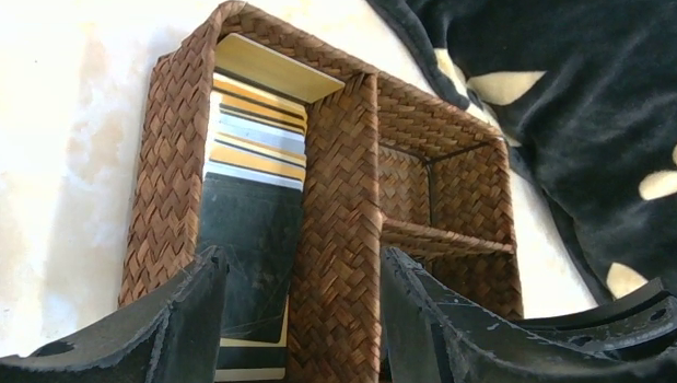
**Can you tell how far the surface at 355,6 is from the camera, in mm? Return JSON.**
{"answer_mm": 422}

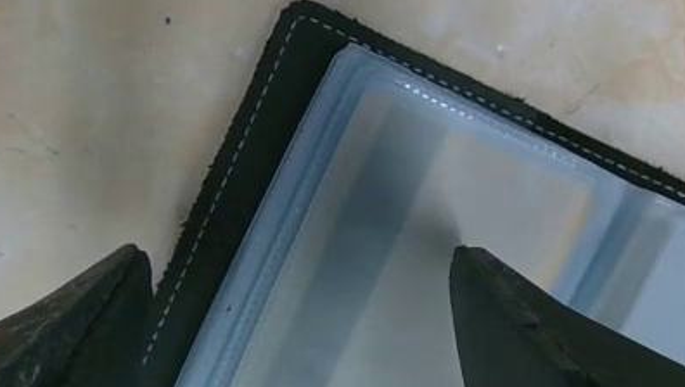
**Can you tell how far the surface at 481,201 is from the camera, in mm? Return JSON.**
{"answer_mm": 158}

